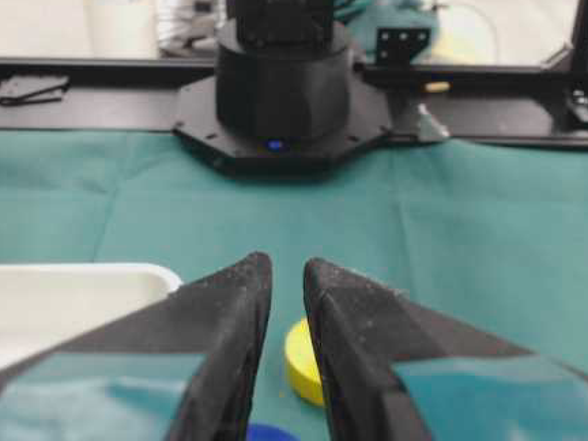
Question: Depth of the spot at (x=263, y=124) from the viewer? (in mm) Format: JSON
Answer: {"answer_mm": 849}

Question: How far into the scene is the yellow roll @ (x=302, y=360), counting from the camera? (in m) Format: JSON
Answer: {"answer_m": 0.544}

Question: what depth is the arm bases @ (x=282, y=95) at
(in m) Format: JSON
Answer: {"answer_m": 0.833}

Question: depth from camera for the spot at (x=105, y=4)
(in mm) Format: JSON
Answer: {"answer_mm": 3638}

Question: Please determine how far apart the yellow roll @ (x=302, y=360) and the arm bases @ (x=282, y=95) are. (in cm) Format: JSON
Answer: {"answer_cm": 35.6}

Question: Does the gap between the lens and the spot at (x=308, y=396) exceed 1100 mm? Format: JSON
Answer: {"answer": false}

